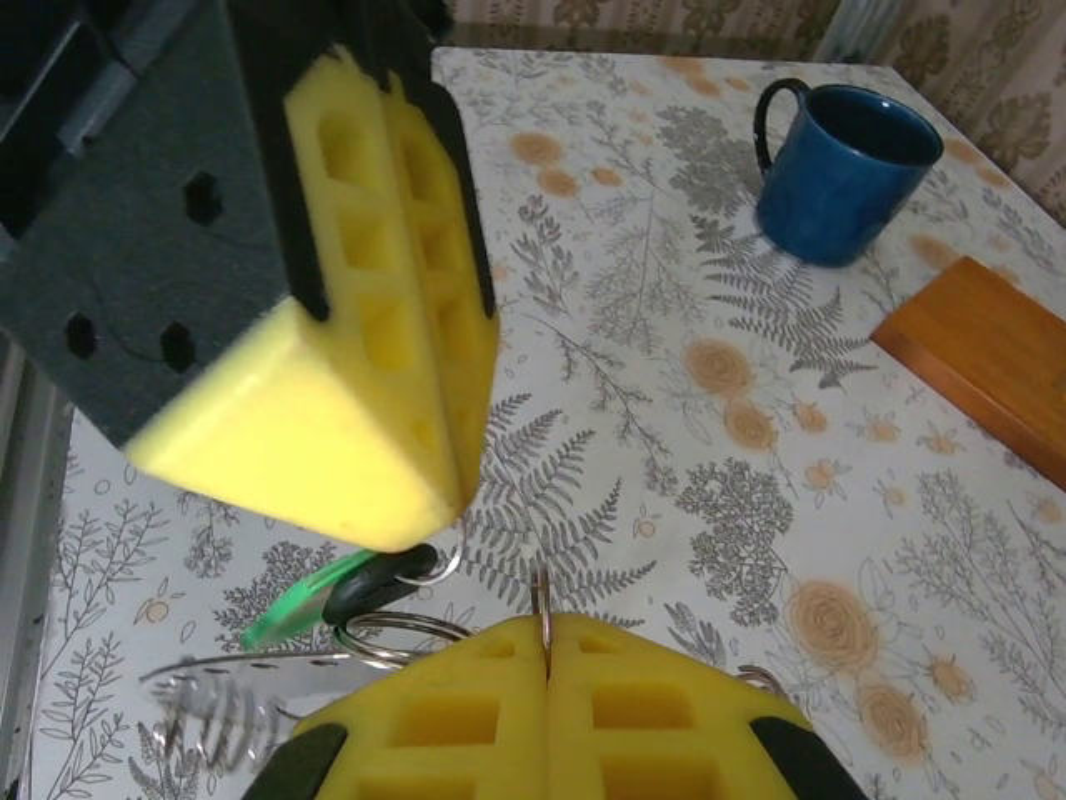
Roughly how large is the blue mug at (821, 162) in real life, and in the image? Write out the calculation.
True span ≈ 11.2 cm
Edges: (766, 234), (875, 94)
Apparent span = sqrt((875 - 766)^2 + (234 - 94)^2) = 177 px
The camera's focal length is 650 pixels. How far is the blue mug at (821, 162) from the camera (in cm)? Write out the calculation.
Depth = focal length * true span / apparent span = 650 * 11.2 / 177 = 41.1 cm
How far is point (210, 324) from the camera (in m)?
0.07
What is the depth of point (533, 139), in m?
0.48
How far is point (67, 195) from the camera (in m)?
0.08
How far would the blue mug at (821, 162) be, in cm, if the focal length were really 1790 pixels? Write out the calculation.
Depth = focal length * true span / apparent span = 1790 * 11.2 / 177 = 113.3 cm
